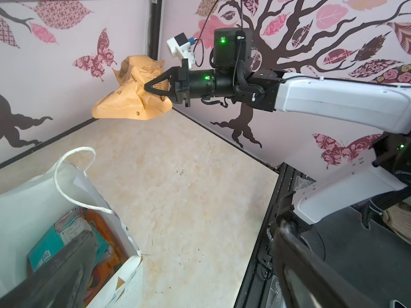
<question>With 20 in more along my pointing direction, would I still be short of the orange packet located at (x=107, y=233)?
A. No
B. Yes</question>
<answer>A. No</answer>
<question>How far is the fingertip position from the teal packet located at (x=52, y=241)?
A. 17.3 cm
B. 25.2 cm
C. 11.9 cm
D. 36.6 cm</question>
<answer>D. 36.6 cm</answer>
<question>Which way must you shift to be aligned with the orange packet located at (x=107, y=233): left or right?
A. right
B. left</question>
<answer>B. left</answer>
